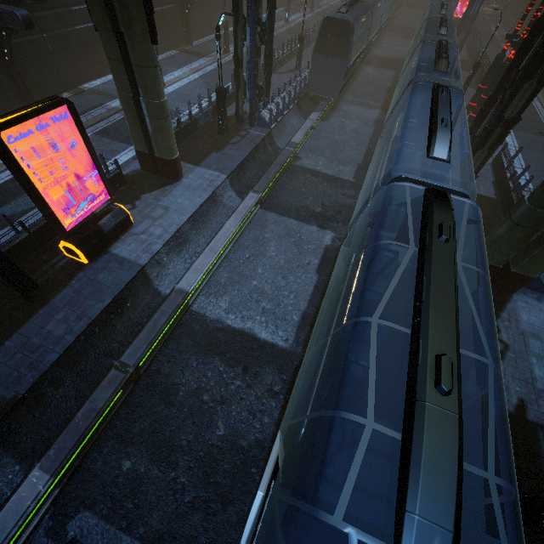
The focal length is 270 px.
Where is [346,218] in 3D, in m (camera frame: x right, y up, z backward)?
(4.01, 2.86, -14.66)

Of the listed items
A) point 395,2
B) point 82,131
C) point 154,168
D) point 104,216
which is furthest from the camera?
point 395,2

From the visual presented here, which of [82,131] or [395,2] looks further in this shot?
[395,2]

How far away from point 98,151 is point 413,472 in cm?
1847

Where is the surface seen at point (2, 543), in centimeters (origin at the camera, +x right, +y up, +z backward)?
(-590, -594, -595)

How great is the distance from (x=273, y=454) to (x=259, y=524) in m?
1.74

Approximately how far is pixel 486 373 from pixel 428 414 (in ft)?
6.20

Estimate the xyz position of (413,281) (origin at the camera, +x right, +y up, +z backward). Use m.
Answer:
(3.55, -0.25, -6.82)

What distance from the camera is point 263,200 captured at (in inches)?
582

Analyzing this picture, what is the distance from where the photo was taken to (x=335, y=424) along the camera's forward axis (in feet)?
15.2

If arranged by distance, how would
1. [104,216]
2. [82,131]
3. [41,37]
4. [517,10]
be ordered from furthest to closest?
[517,10] > [41,37] > [104,216] > [82,131]

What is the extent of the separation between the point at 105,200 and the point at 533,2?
2756 centimetres

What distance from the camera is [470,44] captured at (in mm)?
35688

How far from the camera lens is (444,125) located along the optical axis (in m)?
7.87

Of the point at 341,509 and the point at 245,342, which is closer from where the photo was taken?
the point at 341,509

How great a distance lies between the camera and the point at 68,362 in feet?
27.3

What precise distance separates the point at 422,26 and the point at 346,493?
120 feet

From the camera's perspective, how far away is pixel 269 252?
12.7 meters

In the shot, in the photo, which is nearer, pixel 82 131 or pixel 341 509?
pixel 341 509

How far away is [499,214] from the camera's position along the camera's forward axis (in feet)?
46.3

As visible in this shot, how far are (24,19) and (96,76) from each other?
8500mm

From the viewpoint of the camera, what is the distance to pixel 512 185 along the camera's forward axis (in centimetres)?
1460

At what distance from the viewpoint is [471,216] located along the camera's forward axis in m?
13.8
